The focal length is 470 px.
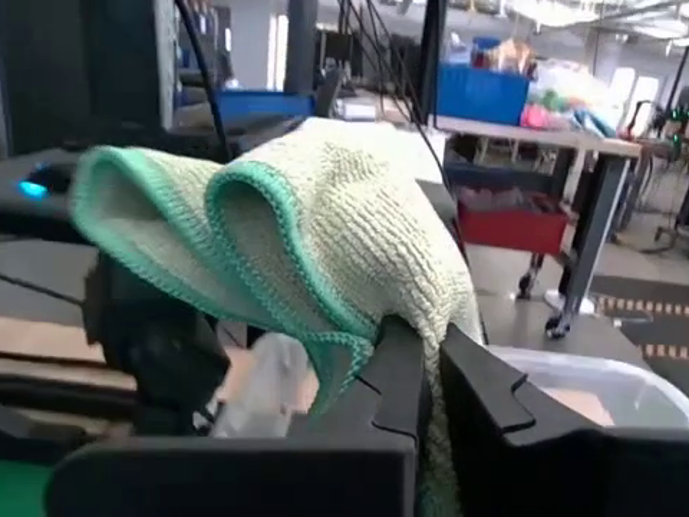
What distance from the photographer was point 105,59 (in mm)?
268

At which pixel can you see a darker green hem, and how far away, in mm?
(290, 226), 102 mm

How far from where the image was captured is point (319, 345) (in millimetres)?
107

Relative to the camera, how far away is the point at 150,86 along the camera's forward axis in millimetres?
283

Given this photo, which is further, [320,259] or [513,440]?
[320,259]

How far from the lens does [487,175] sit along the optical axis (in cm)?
270.6

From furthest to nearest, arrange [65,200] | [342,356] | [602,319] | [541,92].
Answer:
1. [602,319]
2. [541,92]
3. [65,200]
4. [342,356]

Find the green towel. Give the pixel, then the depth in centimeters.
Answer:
(378, 236), 10.1 centimeters

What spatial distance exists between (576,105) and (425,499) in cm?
249.5

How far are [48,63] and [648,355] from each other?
3.60m

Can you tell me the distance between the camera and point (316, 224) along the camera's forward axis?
106mm

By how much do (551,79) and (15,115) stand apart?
285.7 cm

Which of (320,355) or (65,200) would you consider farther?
(65,200)

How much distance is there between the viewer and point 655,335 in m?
2.60

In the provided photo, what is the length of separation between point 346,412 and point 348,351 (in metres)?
0.04

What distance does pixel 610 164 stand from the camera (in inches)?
89.84

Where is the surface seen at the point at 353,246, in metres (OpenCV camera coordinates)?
(0.002, -0.003, 0.102)

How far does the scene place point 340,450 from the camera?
3.4 cm

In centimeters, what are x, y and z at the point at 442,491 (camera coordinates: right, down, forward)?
(1.8, 4.4, 8.5)
